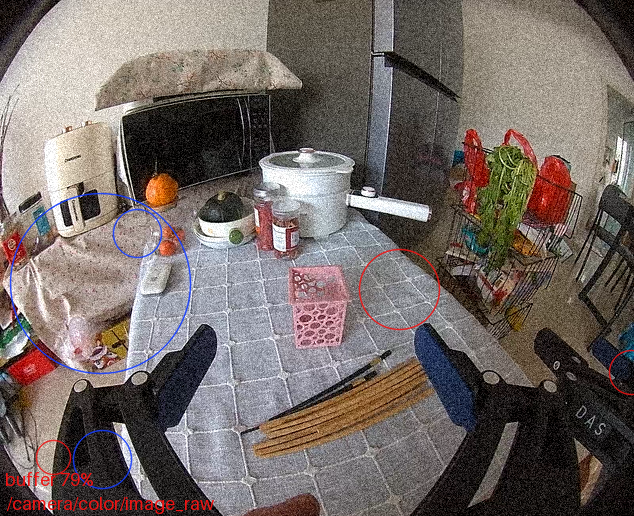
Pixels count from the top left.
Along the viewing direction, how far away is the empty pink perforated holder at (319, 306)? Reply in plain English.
Looking through the camera, the empty pink perforated holder at (319, 306) is about 11.9 in away.
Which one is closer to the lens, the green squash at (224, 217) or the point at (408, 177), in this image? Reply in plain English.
Measured from the camera, the closer of the green squash at (224, 217) and the point at (408, 177) is the green squash at (224, 217).
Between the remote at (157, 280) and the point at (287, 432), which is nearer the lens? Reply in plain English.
Looking at the point at (287, 432) and the remote at (157, 280), the camera sits closer to the point at (287, 432).
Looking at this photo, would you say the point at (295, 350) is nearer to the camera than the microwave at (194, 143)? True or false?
true
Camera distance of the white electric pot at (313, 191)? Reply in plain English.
The camera sees the white electric pot at (313, 191) at a depth of 20.4 in.
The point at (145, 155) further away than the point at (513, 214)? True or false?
true
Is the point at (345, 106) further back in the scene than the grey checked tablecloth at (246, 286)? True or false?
true
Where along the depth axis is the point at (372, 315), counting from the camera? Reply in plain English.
Along the camera's viewing axis, the point at (372, 315) is 16.0 in out.
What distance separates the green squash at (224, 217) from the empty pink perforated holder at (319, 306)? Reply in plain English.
Measured in 3D, the distance from the green squash at (224, 217) to the empty pink perforated holder at (319, 306) is 13.8 in.
